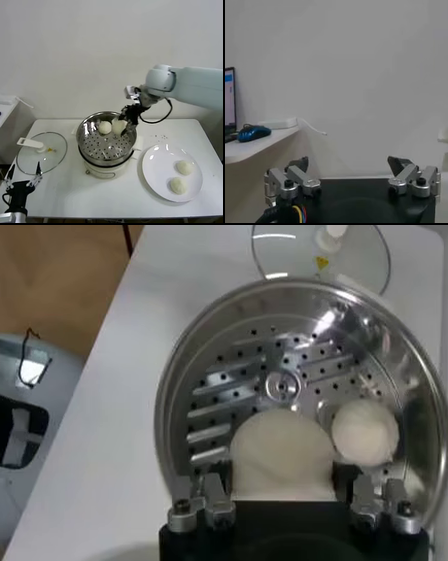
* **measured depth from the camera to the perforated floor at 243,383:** 39.1 centimeters
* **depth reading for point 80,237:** 145.0 centimeters
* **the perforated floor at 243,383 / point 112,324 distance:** 28.1 centimeters
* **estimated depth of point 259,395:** 38.8 centimeters
